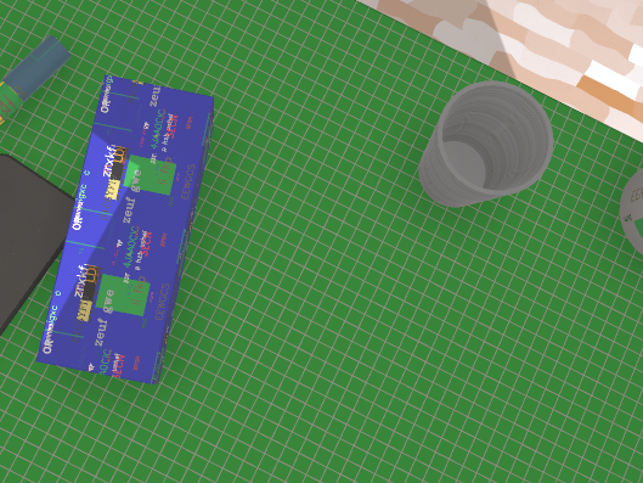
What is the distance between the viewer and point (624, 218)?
0.637m

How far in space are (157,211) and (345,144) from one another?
0.158 metres

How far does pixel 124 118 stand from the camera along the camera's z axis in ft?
1.792

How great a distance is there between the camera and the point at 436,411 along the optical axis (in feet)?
2.006

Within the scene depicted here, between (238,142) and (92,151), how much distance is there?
0.117 m

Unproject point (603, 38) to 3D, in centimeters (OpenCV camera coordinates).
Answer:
(46.5, -33.6, 148.4)

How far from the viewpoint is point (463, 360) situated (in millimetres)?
619

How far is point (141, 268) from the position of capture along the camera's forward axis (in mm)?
534

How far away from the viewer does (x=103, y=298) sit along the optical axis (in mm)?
528

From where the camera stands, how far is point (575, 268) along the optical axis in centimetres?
64.0

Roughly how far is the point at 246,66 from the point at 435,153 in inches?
6.42

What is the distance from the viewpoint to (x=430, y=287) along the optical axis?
2.048ft

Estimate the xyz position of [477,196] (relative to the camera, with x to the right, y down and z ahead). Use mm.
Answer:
(97, -28, 558)

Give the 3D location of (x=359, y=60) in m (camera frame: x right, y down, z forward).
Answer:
(0.027, -0.132, 0.643)

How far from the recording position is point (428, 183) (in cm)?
60.9
